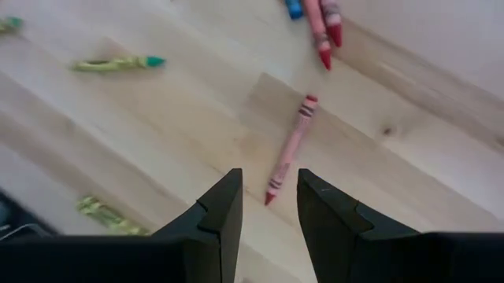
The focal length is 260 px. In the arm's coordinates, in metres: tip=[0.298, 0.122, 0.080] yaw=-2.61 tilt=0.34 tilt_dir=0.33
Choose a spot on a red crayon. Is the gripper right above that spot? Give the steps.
Red crayon: pixel (309, 106)
Spot straight below the gripper: (304, 133)
Error right in the picture: about 0.003 m
Error up in the picture: about 0.020 m
Picture right, in the arm's axes = (cos(yaw), sin(yaw)) = (cos(-2.61), sin(-2.61)) = (-0.862, -0.507)
Picture up, in the arm's axes = (-sin(yaw), cos(yaw)) = (0.507, -0.862)
Move = error right * picture right + error up * picture up = 0.003 * (-0.862, -0.507) + 0.020 * (0.507, -0.862) = (0.008, -0.019) m
New position = tip + move = (0.298, 0.122) + (0.008, -0.019) = (0.306, 0.103) m
Length of the move = sqrt(0.008^2 + (-0.019)^2) = 0.021 m
Lined up (within 0.02 m)? 0.021 >= 0.02, so no
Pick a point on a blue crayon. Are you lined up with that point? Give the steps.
Blue crayon: pixel (294, 15)
Spot straight below the gripper: (304, 133)
Error right in the picture: about -0.009 m
Error up in the picture: about 0.079 m
Picture right, in the arm's axes = (cos(yaw), sin(yaw)) = (cos(-2.61), sin(-2.61)) = (-0.862, -0.507)
Picture up, in the arm's axes = (-sin(yaw), cos(yaw)) = (0.507, -0.862)
Move = error right * picture right + error up * picture up = -0.009 * (-0.862, -0.507) + 0.079 * (0.507, -0.862) = (0.048, -0.064) m
New position = tip + move = (0.298, 0.122) + (0.048, -0.064) = (0.346, 0.058) m
Length of the move = sqrt(0.048^2 + (-0.064)^2) = 0.080 m
Lined up (within 0.02 m)? 0.080 >= 0.02, so no
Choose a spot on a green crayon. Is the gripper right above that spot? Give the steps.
Green crayon: pixel (128, 63)
Spot straight below the gripper: (304, 133)
Error right in the picture: about -0.141 m
Error up in the picture: about 0.049 m
Picture right, in the arm's axes = (cos(yaw), sin(yaw)) = (cos(-2.61), sin(-2.61)) = (-0.862, -0.507)
Picture up, in the arm's axes = (-sin(yaw), cos(yaw)) = (0.507, -0.862)
Move = error right * picture right + error up * picture up = -0.141 * (-0.862, -0.507) + 0.049 * (0.507, -0.862) = (0.146, 0.029) m
New position = tip + move = (0.298, 0.122) + (0.146, 0.029) = (0.444, 0.151) m
Length of the move = sqrt(0.146^2 + 0.029^2) = 0.149 m
Lined up (within 0.02 m)? 0.149 >= 0.02, so no
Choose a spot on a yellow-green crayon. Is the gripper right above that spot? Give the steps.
Yellow-green crayon: pixel (12, 24)
Spot straight below the gripper: (304, 133)
Error right in the picture: about -0.261 m
Error up in the picture: about 0.083 m
Picture right, in the arm's axes = (cos(yaw), sin(yaw)) = (cos(-2.61), sin(-2.61)) = (-0.862, -0.507)
Picture up, in the arm's axes = (-sin(yaw), cos(yaw)) = (0.507, -0.862)
Move = error right * picture right + error up * picture up = -0.261 * (-0.862, -0.507) + 0.083 * (0.507, -0.862) = (0.267, 0.061) m
New position = tip + move = (0.298, 0.122) + (0.267, 0.061) = (0.565, 0.183) m
Length of the move = sqrt(0.267^2 + 0.061^2) = 0.274 m
Lined up (within 0.02 m)? 0.274 >= 0.02, so no
